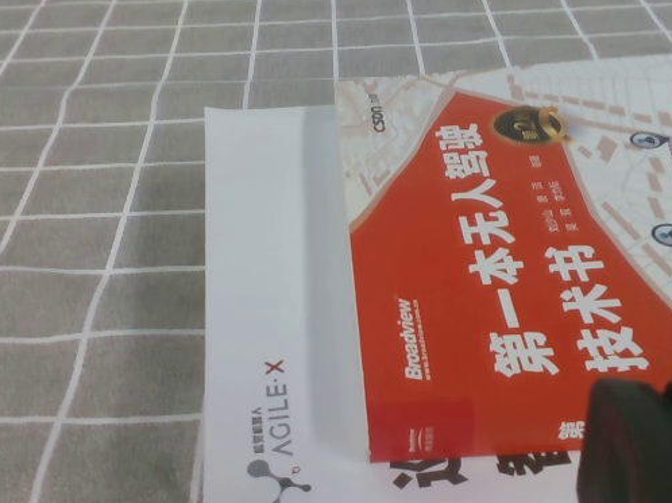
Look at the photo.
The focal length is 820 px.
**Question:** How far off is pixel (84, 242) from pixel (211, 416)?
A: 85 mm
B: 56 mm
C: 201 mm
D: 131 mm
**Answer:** D: 131 mm

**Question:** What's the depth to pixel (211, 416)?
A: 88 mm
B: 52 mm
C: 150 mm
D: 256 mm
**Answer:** D: 256 mm

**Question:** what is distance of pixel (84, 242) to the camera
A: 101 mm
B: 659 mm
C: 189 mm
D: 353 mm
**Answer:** D: 353 mm

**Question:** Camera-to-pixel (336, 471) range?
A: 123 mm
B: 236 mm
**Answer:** B: 236 mm

